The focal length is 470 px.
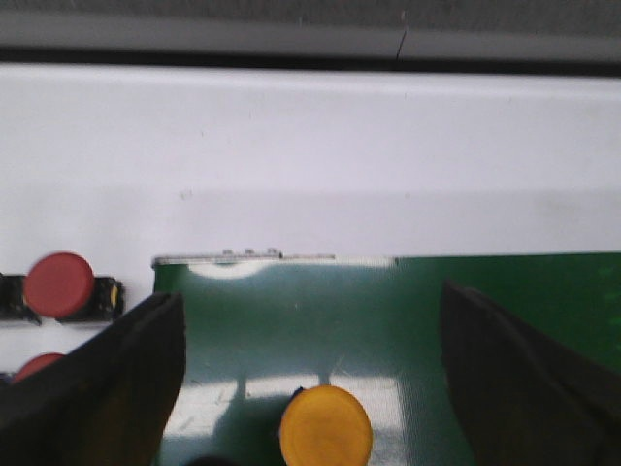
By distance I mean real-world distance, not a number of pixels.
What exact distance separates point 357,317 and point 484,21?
0.258m

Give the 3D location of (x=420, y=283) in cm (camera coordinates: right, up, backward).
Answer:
(6.7, -4.5, -29.4)

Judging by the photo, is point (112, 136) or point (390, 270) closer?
point (390, 270)

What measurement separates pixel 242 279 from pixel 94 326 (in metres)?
0.117

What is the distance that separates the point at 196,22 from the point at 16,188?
0.189 m

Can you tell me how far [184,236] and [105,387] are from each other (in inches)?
11.68

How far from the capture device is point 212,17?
1.219 feet

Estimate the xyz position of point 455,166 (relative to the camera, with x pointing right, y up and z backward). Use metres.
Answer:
(0.122, 0.038, -0.405)

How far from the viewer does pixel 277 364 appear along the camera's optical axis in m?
0.272

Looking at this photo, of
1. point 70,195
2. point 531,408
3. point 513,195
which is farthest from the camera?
point 513,195

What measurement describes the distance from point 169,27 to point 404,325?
0.291 meters

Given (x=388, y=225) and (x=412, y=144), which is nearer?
(x=388, y=225)

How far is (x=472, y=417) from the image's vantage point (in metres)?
0.098

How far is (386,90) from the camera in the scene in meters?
0.430

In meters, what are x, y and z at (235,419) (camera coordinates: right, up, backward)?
(-0.041, -0.113, -0.260)

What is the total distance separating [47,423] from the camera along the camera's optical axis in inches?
2.46

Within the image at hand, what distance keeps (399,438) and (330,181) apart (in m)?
0.200

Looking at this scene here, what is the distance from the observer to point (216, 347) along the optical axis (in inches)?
10.77

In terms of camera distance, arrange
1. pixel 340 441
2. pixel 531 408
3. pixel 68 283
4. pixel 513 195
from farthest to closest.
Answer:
pixel 513 195, pixel 68 283, pixel 340 441, pixel 531 408

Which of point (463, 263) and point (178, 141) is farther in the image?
point (178, 141)

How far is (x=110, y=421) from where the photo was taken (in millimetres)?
77

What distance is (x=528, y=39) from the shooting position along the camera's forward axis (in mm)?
407

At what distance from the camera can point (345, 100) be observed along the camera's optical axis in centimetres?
42.3
